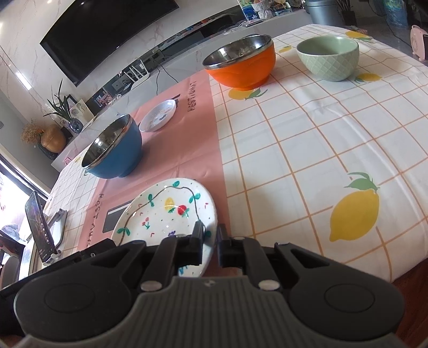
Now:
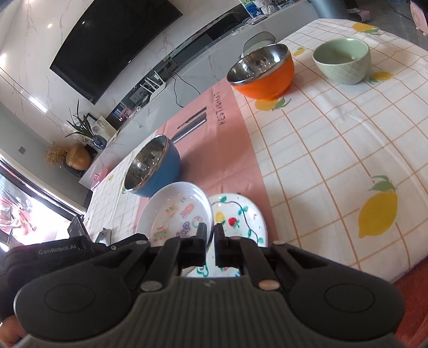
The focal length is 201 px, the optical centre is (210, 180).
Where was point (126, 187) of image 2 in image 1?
[82, 165]
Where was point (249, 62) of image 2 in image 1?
[230, 50]
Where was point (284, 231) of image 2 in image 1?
[238, 225]
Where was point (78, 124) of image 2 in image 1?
[58, 104]
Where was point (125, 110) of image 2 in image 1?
[106, 96]
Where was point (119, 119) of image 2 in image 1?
[99, 105]
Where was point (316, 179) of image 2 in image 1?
[283, 170]
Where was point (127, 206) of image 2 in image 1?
[86, 188]
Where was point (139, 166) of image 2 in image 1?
[100, 145]
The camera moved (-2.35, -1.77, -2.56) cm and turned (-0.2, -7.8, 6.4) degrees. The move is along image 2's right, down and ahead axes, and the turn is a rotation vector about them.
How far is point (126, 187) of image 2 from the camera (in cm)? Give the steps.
Same point in image 1: (82, 165)
Lens distortion: too large to triangulate
Estimated depth ≈ 34.0 cm
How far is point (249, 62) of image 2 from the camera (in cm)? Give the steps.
Same point in image 1: (230, 50)
Lens distortion: too large to triangulate
Estimated depth ≈ 32.0 cm
